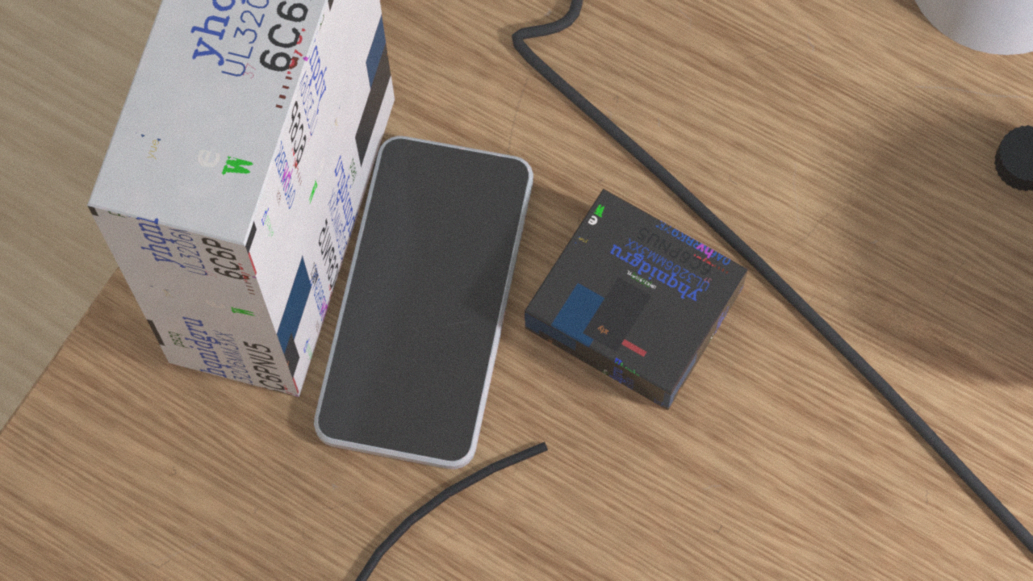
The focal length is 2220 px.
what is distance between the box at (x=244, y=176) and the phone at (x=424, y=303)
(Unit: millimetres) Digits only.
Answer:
198
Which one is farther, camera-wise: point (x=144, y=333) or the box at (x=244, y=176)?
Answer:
point (x=144, y=333)
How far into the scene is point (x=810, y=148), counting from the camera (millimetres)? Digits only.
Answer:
1058
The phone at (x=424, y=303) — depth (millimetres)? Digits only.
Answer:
1025
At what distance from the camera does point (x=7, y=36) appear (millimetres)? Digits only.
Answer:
2026
